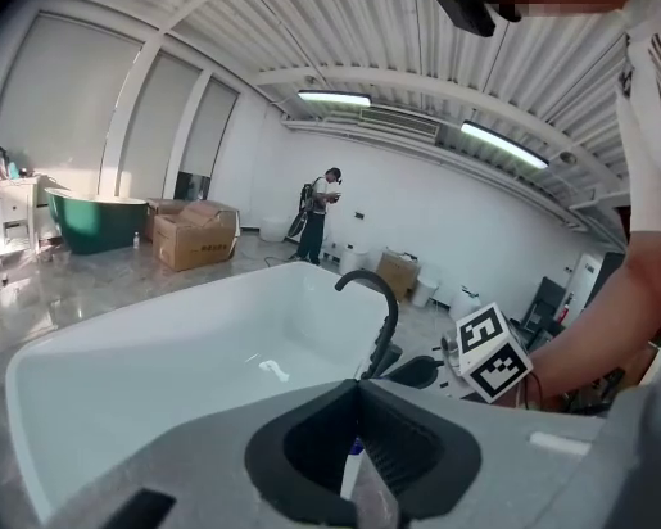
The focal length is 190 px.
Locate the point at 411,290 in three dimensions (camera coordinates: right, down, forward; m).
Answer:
(1.486, 0.472, 3.348)

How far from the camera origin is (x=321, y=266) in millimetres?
3547

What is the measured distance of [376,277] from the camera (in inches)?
18.71

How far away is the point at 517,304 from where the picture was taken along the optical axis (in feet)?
9.043

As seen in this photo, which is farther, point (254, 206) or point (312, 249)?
point (254, 206)

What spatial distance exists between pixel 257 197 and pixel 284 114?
192.9 centimetres

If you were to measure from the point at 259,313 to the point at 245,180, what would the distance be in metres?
3.772

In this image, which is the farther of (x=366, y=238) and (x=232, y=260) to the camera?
(x=366, y=238)

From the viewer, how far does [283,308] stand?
120.5 centimetres

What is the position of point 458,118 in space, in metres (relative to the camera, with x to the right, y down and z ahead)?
(1.769, -2.193, 2.137)

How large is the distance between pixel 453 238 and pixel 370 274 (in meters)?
3.524

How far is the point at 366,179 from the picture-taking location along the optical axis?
12.186 feet

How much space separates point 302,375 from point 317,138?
4538mm

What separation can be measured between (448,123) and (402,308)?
2.775 meters

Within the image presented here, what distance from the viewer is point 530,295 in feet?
8.634

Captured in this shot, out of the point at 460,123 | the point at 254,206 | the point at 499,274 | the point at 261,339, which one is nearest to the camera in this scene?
the point at 261,339

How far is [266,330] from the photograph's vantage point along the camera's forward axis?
3.538 ft

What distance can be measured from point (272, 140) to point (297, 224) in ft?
7.920

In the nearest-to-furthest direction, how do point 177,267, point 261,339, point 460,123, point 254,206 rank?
point 261,339, point 177,267, point 460,123, point 254,206

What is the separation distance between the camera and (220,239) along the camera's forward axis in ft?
7.194

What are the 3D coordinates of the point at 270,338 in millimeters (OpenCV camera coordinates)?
(-375, 442, 1118)

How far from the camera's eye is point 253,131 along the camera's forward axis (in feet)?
11.365
